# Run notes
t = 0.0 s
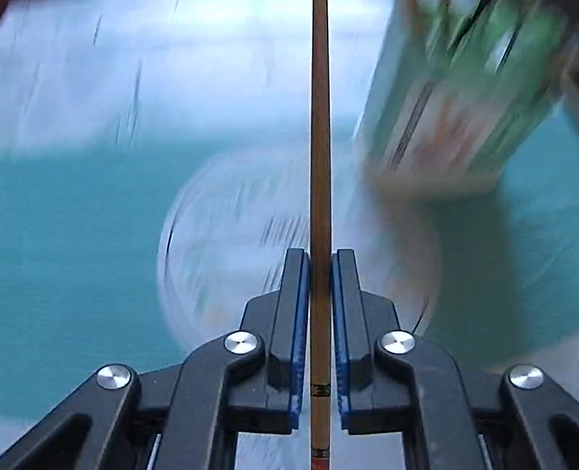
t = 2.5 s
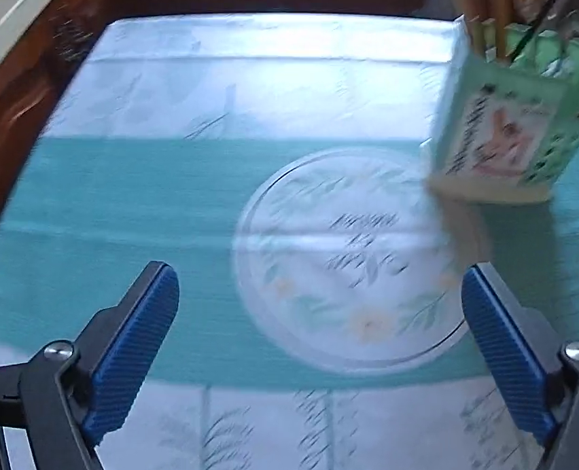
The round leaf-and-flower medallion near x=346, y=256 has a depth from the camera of 11.8 inches.
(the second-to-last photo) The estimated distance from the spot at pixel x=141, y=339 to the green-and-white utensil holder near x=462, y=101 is 9.7 inches.
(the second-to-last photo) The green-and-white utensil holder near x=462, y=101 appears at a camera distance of 8.0 inches.
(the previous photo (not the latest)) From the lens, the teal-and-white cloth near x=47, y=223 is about 11.3 inches away.
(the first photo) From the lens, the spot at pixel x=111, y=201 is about 11.7 inches away.
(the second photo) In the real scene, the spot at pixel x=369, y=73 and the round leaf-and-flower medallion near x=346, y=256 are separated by 8.7 inches, point to point.
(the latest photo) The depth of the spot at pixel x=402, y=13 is 34.7 inches.
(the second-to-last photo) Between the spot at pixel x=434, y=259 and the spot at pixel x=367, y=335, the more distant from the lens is the spot at pixel x=434, y=259.
